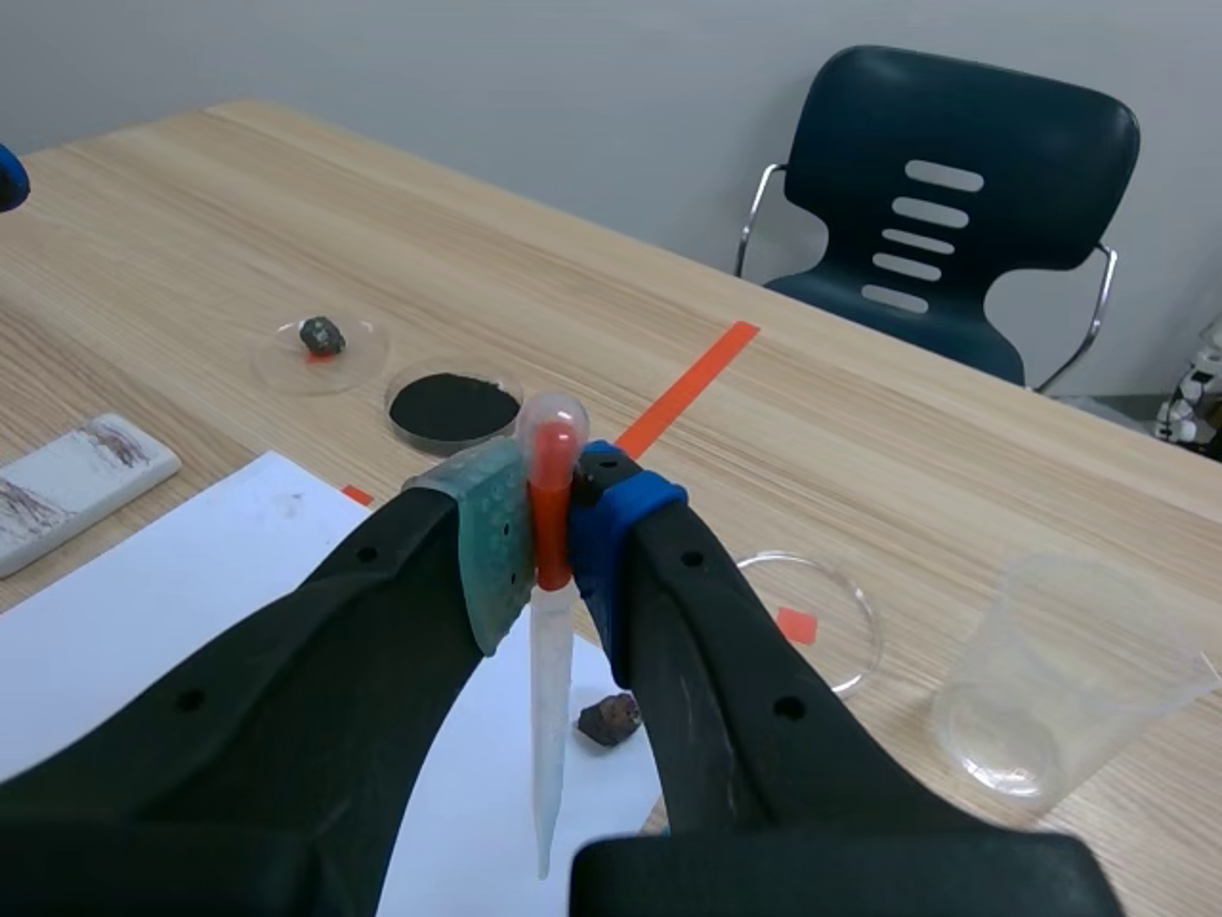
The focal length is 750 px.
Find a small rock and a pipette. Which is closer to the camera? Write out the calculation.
Small rock: pixel (613, 717), depth ≈ 32.5 cm
Pipette: pixel (554, 425), depth ≈ 10.3 cm
Compare the depths: 10.3 < 32.5
Closer: pipette
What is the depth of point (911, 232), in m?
1.144
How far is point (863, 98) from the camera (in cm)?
104.0
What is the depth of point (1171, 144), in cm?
123.0
